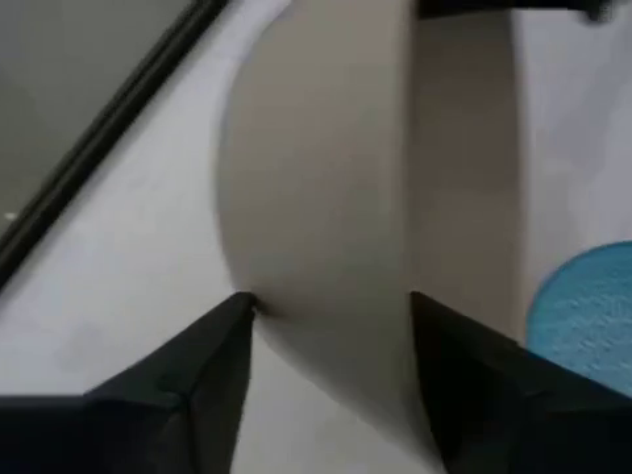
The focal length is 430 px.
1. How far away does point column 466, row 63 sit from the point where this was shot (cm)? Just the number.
18.2
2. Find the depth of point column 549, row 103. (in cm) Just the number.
31.7
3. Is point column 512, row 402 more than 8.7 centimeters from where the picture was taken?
No
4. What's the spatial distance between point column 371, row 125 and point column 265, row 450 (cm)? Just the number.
24.3
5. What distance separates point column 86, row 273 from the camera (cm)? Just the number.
33.2
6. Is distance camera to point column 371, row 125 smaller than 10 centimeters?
Yes
